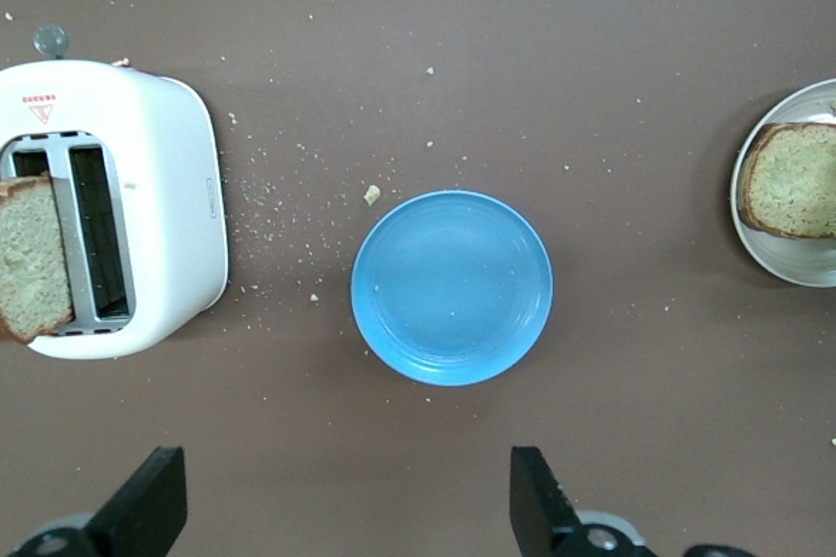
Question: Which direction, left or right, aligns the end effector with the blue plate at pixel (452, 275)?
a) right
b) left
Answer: a

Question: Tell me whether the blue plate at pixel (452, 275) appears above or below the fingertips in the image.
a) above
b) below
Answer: a

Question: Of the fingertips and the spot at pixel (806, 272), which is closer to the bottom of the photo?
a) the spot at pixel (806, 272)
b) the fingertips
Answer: b

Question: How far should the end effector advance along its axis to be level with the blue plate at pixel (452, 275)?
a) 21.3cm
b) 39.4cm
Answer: b

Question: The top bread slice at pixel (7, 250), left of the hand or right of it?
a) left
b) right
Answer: a

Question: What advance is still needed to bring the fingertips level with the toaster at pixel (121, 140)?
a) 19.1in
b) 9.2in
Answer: b

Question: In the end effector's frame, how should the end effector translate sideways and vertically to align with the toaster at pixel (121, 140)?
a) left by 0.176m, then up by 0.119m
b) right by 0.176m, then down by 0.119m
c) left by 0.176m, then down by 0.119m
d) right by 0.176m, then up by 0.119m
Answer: a

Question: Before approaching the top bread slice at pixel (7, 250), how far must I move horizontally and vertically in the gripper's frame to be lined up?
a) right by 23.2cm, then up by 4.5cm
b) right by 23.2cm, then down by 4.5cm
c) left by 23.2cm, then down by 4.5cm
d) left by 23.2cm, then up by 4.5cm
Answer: d

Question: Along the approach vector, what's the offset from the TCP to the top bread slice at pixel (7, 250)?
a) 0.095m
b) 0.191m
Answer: b

